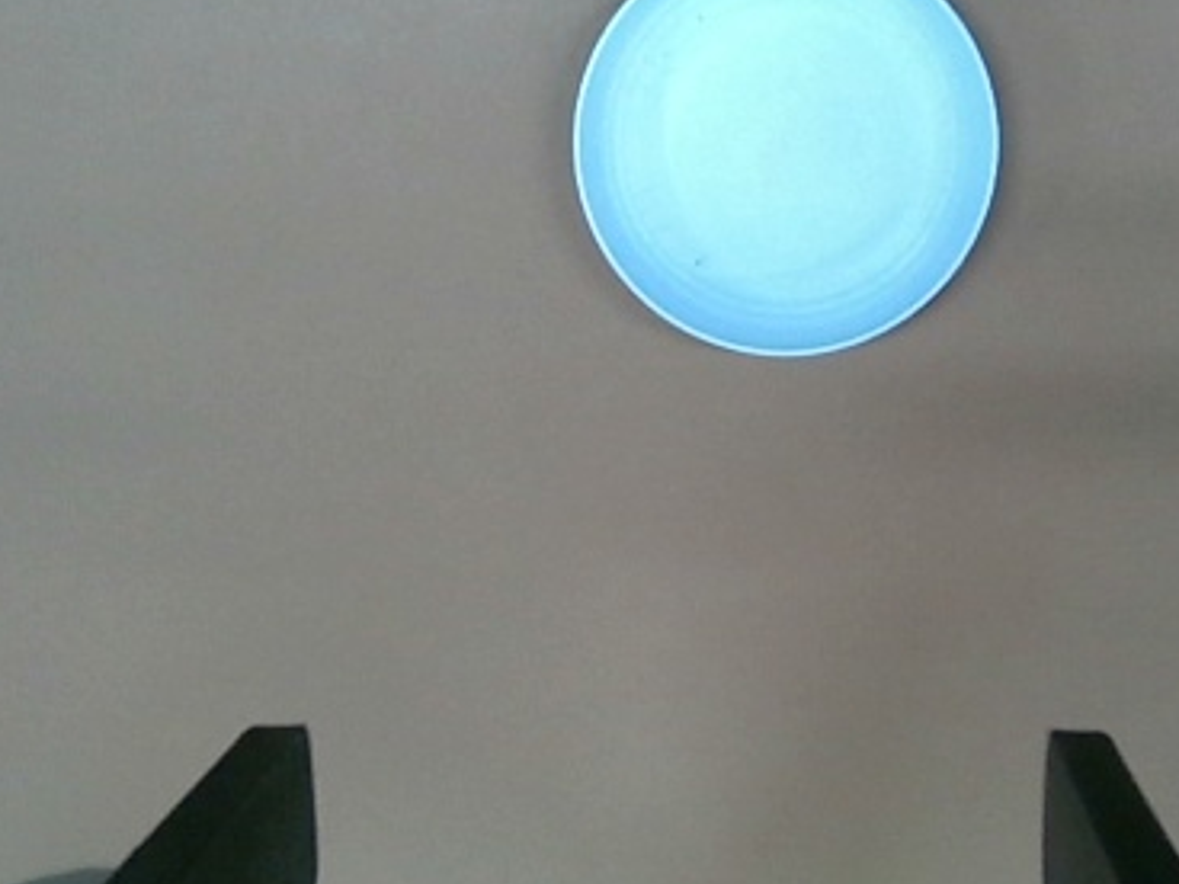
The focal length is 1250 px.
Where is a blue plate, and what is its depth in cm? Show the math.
Pixel: (786, 110)
Edge pixels: (575, 142), (997, 142)
Size in pixels = 997 - 575 = 422 px
Physical size ≈ 20.0 cm
Depth = focal length · physical size / size in pixels = 1250 · 20.0 / 422 = 59.2 cm
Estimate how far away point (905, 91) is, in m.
0.594
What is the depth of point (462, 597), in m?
0.667
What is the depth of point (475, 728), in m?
0.685
